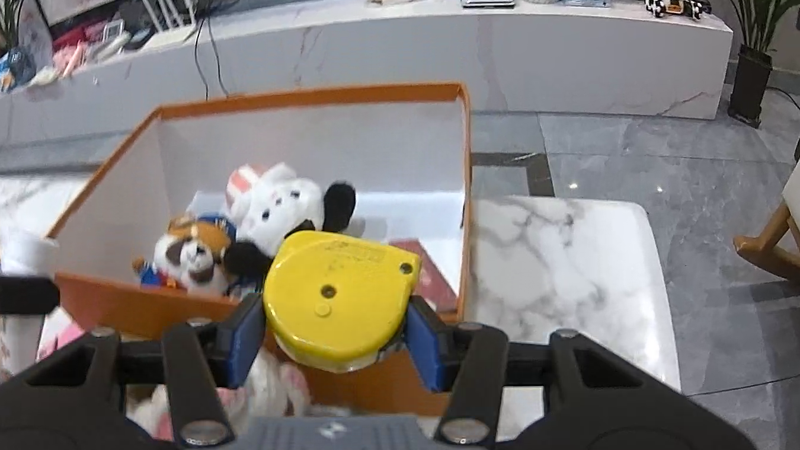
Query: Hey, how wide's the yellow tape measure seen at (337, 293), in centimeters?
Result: Something like 4.5 cm.
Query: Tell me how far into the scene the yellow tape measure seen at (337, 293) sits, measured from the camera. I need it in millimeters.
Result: I'd say 136 mm.
